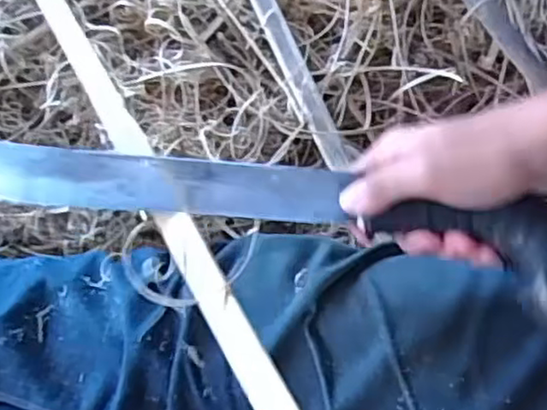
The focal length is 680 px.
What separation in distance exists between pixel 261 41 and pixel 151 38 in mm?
115

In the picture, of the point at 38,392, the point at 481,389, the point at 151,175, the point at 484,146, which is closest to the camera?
the point at 484,146

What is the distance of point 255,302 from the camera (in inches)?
16.89

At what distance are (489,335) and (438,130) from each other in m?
0.125

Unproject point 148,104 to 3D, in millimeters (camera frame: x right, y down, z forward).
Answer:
(-122, -98, 669)

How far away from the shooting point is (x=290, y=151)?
0.669 m

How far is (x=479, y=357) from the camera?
0.382 metres

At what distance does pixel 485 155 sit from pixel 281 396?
5.91 inches

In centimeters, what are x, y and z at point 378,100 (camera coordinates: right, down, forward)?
(10.6, -10.5, 68.1)

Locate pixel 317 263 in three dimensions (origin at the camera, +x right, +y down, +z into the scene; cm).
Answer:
(2.8, 3.7, 43.0)

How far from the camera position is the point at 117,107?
483 millimetres

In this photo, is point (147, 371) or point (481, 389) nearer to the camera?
point (481, 389)

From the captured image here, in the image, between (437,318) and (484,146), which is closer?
(484,146)

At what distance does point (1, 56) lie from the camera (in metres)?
0.681

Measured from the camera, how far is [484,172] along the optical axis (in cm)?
32.2

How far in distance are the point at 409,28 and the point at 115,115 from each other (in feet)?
1.169

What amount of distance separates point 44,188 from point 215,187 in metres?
0.111

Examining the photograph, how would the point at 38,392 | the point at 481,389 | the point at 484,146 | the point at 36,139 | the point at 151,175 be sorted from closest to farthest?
the point at 484,146 → the point at 481,389 → the point at 151,175 → the point at 38,392 → the point at 36,139

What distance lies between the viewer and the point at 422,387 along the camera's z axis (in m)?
0.384

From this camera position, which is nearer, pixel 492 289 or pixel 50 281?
pixel 492 289

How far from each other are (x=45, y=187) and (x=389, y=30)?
403 mm

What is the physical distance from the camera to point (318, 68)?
0.678 meters

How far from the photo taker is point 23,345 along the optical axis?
48.2 cm
